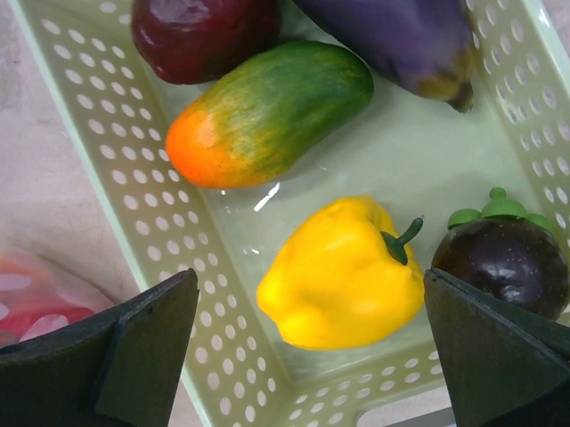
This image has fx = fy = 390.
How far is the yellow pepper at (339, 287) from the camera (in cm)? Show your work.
Real size ~ 7.4 cm
Edges: (337, 200), (341, 348)
Size in pixels = sqrt((341 - 337)**2 + (348 - 200)**2) = 148 px
Distance = focal length * real size / size in pixels = 390 * 7.4 / 148 = 19.5 cm
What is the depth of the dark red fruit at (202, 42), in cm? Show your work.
Real size ~ 7.6 cm
Edges: (134, 42), (275, 42)
Size in pixels = 275 - 134 = 141 px
Distance = focal length * real size / size in pixels = 390 * 7.6 / 141 = 21.0 cm
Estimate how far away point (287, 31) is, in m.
0.233
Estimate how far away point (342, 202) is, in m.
0.189
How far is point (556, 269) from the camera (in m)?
0.167
